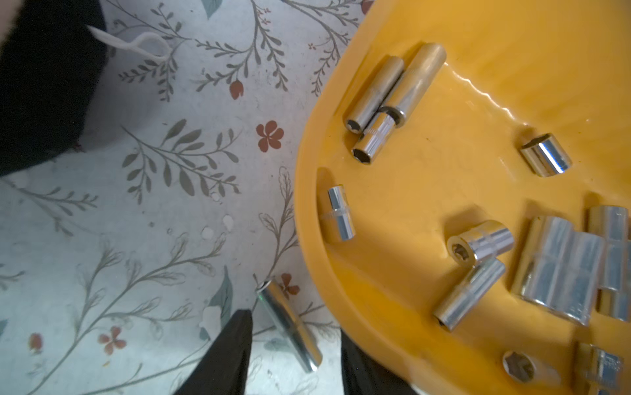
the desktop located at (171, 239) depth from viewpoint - 112 mm.
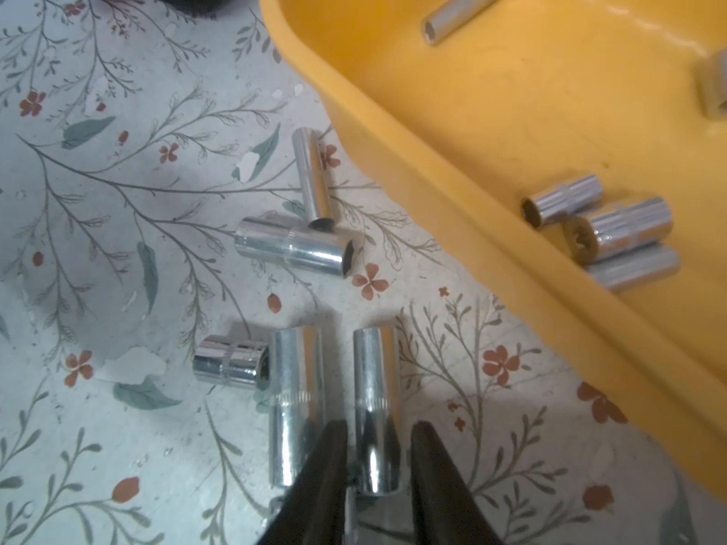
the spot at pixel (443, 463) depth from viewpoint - 75 mm.
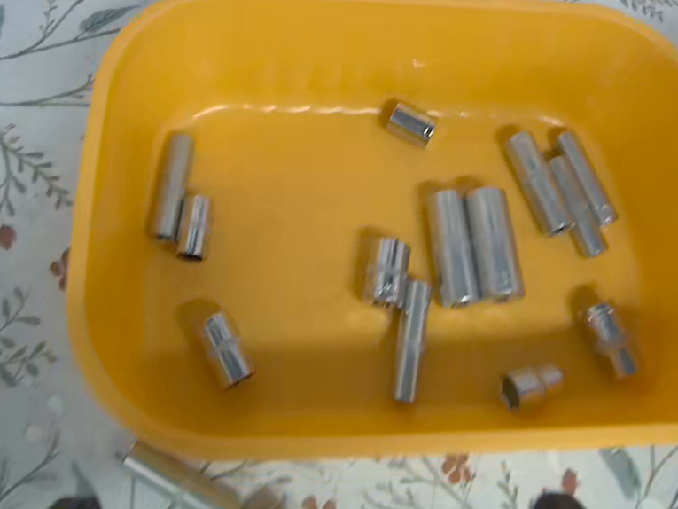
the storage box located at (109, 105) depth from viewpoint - 207 mm.
